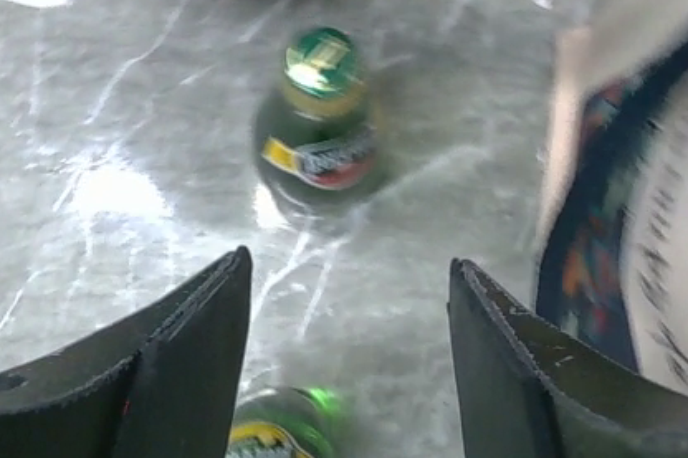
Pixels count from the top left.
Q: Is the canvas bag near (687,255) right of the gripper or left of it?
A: Pretty sure it's right.
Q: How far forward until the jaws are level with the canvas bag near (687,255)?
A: 3.4 cm or so.
